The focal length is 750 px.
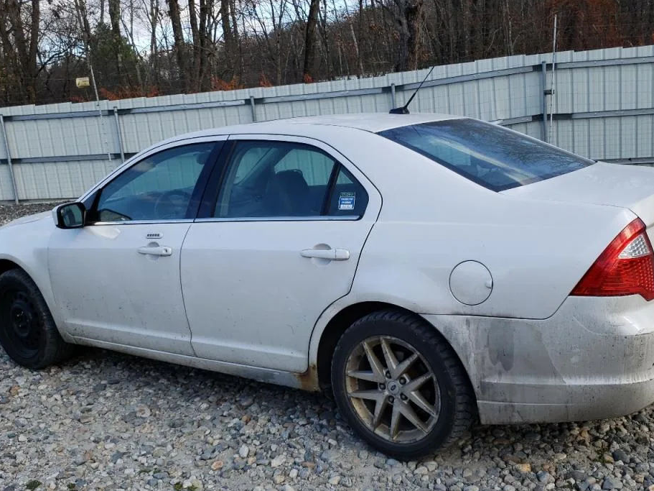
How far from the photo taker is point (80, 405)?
4.62 meters

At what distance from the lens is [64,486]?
3604 mm

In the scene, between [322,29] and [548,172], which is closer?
[548,172]

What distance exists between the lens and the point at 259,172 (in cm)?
405

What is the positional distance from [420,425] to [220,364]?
126 centimetres

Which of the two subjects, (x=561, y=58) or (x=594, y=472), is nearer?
(x=594, y=472)

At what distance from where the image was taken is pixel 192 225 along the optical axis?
4130 millimetres

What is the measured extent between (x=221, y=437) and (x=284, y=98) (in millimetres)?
10088

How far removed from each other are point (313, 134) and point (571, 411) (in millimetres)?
1854

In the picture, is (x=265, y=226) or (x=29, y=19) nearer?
(x=265, y=226)

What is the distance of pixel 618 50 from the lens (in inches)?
470

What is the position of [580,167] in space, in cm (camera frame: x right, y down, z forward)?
(131, -40, 386)

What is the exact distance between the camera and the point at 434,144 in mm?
3750

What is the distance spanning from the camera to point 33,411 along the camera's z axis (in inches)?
180

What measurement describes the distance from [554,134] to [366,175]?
9727mm

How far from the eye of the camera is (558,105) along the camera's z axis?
12.3 meters

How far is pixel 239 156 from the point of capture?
4.15 m

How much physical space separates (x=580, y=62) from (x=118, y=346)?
982cm

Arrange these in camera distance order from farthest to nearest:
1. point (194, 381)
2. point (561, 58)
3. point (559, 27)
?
point (559, 27), point (561, 58), point (194, 381)

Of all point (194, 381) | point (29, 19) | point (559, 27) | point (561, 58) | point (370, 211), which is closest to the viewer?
point (370, 211)

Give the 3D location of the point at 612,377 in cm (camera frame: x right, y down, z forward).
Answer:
(113, 52, 291)

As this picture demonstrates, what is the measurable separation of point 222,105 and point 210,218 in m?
10.1

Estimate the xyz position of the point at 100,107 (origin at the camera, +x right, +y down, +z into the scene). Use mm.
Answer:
(-4291, -2612, 14522)
